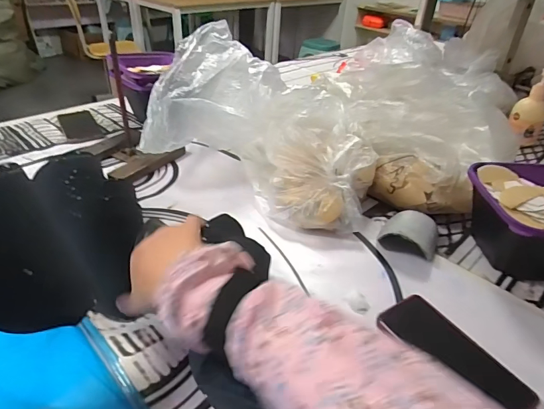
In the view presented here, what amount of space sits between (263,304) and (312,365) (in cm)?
5.3

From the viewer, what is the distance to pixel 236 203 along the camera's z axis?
670 mm

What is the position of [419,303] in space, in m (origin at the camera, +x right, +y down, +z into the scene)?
(0.188, 0.126, 0.497)

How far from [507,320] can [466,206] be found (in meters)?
0.192

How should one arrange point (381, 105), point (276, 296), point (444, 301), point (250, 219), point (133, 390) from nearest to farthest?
1. point (276, 296)
2. point (133, 390)
3. point (444, 301)
4. point (250, 219)
5. point (381, 105)

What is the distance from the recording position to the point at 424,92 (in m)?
0.758

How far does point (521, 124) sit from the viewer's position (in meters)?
0.888

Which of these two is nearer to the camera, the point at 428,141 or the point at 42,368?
the point at 42,368

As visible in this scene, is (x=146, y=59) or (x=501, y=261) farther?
(x=146, y=59)

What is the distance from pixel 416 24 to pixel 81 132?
1.060 meters

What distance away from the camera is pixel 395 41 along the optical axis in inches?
49.77

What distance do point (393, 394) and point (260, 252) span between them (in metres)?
0.309

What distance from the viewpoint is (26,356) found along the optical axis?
428 mm

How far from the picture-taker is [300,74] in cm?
140.4

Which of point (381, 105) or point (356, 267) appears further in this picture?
point (381, 105)

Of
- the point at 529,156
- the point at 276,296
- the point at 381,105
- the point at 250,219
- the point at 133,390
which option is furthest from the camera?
the point at 529,156

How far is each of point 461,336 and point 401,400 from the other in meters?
0.316

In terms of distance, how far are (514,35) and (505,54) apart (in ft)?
0.163

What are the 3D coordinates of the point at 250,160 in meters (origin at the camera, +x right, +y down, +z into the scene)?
(-0.043, -0.089, 0.785)

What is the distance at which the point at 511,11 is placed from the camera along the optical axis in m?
1.085

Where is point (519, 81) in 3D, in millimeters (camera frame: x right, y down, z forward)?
(802, -396, 1262)

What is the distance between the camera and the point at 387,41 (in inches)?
53.13

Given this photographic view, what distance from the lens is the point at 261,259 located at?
49.1cm
